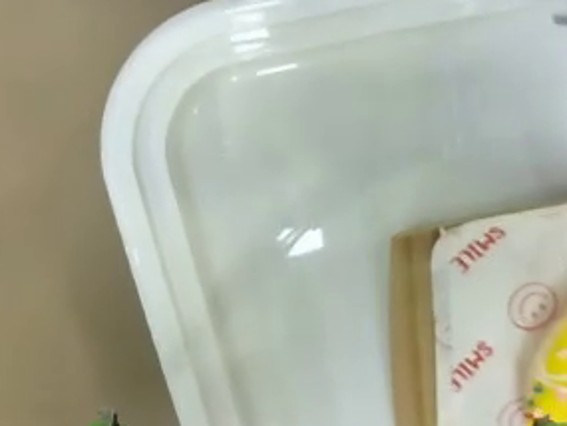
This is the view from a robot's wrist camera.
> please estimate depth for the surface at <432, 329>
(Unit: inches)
The camera is 9.5 in from the surface at <432, 329>.
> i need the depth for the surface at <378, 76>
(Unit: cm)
It's about 21.8 cm away.
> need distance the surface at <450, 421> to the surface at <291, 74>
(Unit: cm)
Estimated: 13.6 cm.
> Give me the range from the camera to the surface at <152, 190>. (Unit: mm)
About 210 mm from the camera.
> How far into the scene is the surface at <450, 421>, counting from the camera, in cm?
Somewhere near 25.2 cm.
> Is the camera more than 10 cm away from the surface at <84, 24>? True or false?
True.
